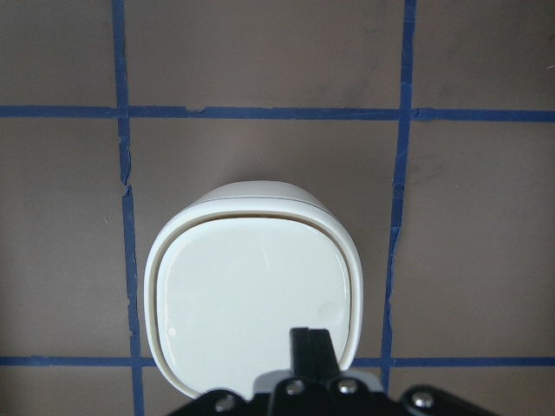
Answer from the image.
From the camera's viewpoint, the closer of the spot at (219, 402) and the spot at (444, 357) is the spot at (219, 402).
